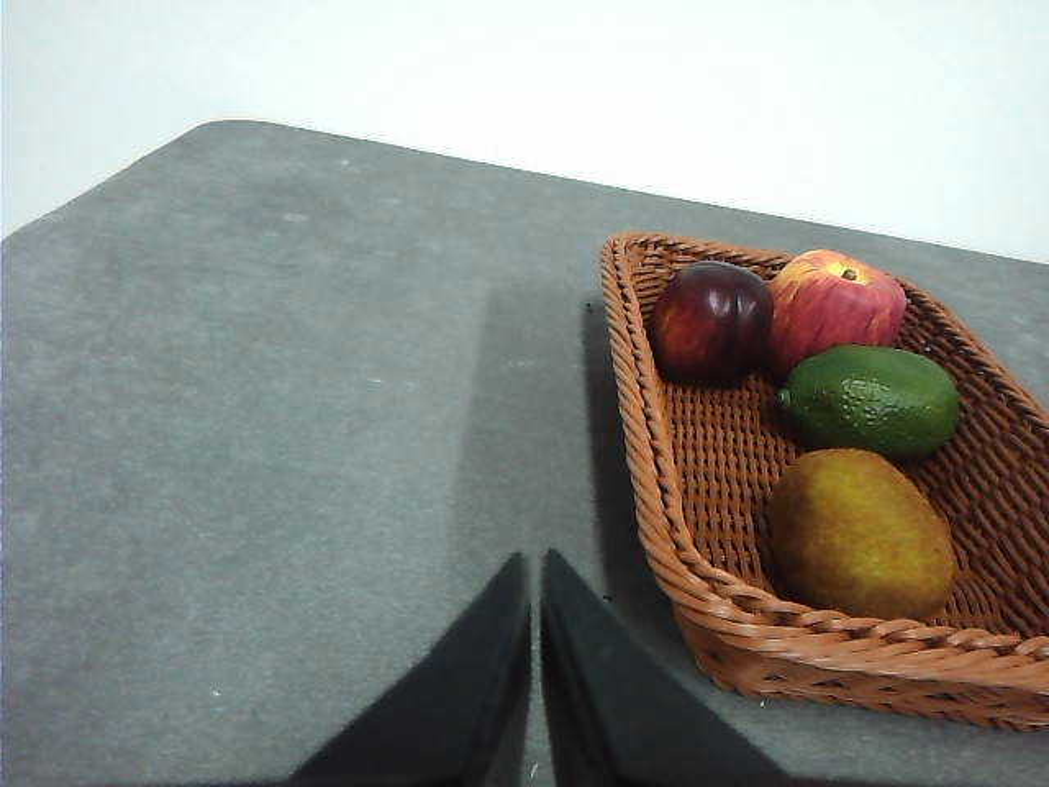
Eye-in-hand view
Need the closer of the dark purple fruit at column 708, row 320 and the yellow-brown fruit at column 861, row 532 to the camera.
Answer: The yellow-brown fruit
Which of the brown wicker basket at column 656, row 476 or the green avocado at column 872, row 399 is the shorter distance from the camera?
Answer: The brown wicker basket
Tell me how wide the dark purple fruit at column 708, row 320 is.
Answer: Around 6.0 cm
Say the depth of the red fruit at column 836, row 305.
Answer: Around 38.0 cm
